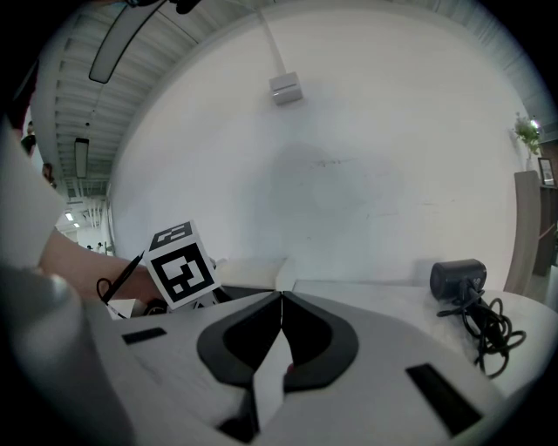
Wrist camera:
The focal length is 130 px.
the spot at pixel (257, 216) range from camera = 387 millimetres.
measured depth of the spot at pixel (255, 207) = 385 millimetres.
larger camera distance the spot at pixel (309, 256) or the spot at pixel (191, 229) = The spot at pixel (309, 256).
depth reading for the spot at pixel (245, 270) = 335 millimetres.
